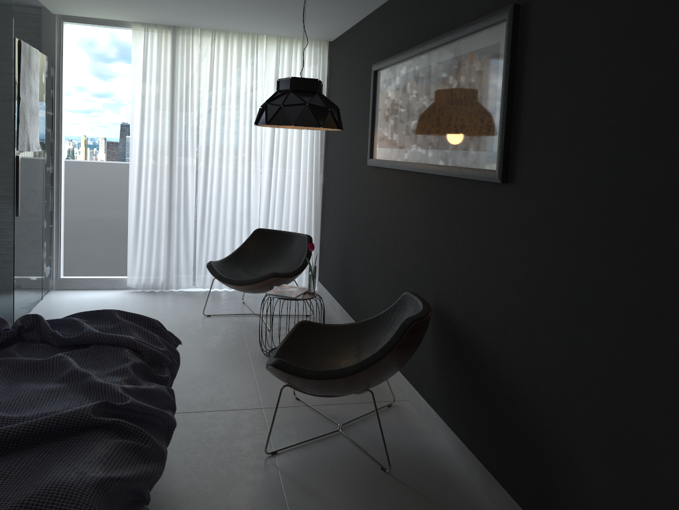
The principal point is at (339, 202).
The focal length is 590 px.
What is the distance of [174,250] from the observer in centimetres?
564

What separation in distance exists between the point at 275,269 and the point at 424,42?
257 centimetres

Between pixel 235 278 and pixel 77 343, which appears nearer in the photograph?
pixel 77 343

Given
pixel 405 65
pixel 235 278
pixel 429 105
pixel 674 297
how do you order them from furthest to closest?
pixel 235 278
pixel 405 65
pixel 429 105
pixel 674 297

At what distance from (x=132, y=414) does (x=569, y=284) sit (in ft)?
5.14

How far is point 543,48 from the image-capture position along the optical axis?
2209 millimetres

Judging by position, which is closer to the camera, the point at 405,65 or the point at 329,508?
the point at 329,508

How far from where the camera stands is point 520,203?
91.8 inches

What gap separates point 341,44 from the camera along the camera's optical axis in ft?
17.4

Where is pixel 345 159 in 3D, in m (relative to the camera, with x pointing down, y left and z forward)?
(-0.38, -0.05, 5.04)

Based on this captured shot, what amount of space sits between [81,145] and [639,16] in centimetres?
495

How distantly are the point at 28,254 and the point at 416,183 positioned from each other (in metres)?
3.19

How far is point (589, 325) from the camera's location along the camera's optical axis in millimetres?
1909

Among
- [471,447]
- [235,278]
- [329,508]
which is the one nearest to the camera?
[329,508]

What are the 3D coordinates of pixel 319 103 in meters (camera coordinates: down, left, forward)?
(-0.64, 0.13, 3.75)

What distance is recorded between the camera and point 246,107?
5658 mm

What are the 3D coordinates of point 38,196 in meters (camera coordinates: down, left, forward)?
(-0.05, 2.50, 4.86)

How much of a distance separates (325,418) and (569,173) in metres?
1.89

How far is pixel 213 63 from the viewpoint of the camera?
5479mm

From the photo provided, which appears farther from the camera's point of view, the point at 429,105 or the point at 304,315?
the point at 304,315

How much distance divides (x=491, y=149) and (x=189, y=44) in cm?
374

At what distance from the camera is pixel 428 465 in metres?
2.73

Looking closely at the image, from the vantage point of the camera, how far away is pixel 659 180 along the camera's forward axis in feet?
5.38
